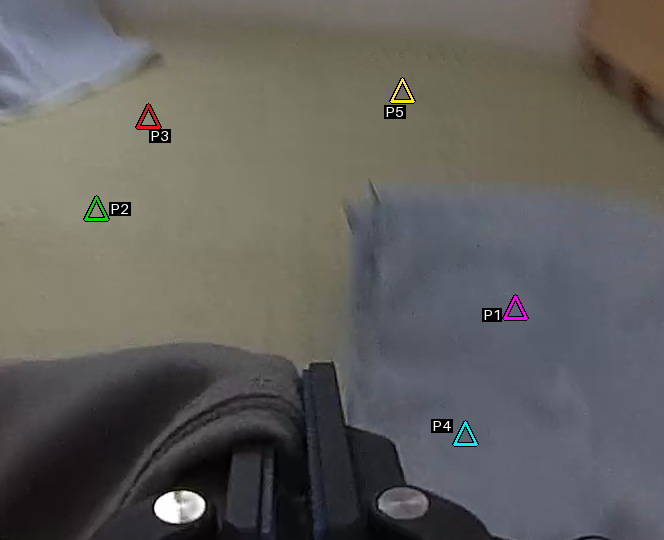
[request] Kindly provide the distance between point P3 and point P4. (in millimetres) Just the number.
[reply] 684
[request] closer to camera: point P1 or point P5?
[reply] point P1
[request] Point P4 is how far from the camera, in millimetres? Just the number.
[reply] 335
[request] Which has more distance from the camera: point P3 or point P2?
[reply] point P3
